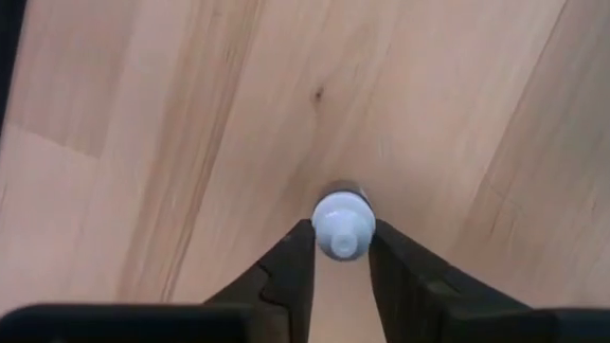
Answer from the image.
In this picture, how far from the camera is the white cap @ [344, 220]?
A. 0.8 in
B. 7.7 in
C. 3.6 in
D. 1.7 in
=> C
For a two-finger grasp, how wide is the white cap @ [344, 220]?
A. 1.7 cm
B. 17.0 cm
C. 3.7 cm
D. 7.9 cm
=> A
